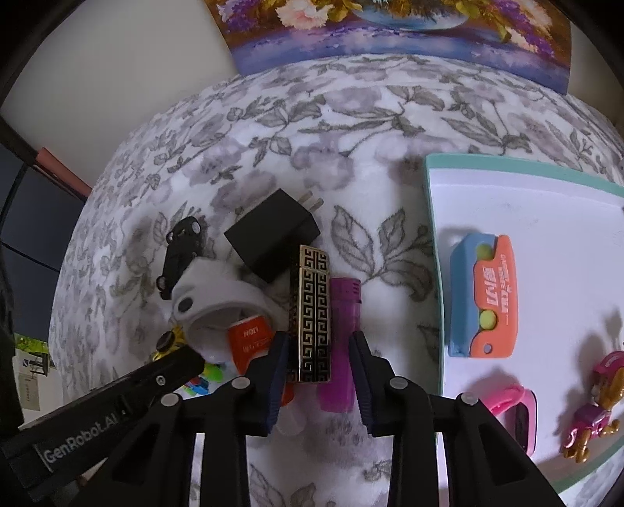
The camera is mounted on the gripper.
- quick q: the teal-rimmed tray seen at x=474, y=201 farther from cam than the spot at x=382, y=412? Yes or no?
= Yes.
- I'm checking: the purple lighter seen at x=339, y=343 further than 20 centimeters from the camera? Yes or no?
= No.
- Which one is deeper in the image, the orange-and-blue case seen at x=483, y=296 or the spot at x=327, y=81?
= spot at x=327, y=81
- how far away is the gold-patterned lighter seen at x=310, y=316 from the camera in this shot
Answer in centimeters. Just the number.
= 12.5
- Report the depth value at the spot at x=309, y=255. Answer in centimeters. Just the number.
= 13.7
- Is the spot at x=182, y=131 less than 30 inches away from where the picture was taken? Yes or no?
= Yes.
